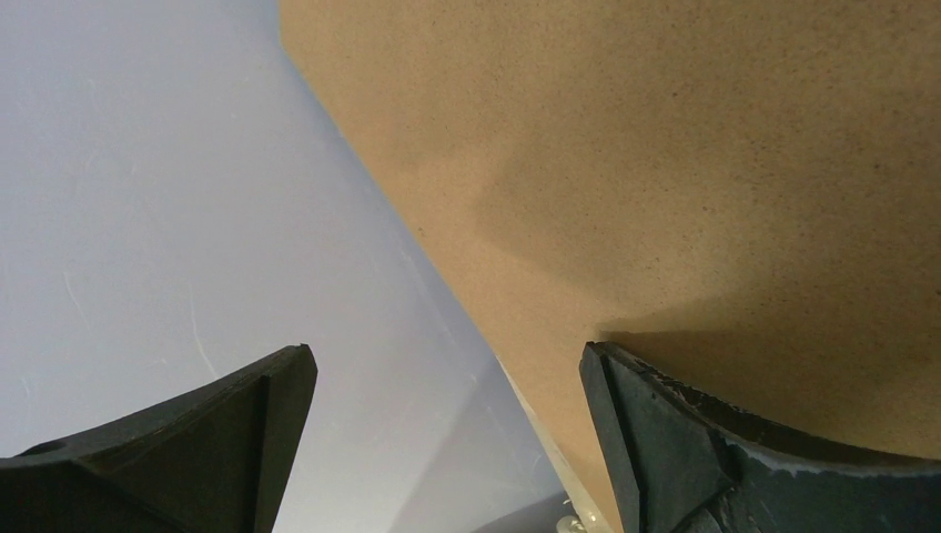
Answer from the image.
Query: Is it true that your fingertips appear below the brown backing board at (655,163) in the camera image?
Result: yes
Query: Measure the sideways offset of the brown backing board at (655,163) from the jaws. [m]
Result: 0.042 to the right
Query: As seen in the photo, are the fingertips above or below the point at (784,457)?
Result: above
